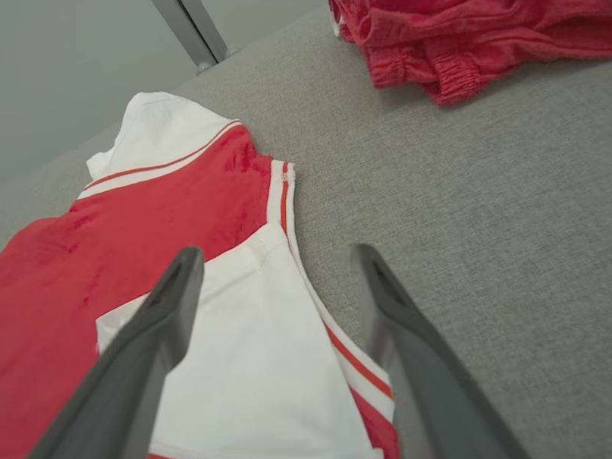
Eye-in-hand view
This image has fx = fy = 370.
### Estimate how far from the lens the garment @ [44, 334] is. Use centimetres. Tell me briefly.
24.2 cm or so.

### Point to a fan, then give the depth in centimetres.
I can't tell, because I don't see any fan.

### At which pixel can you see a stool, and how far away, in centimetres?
I don't see any stool in this image.

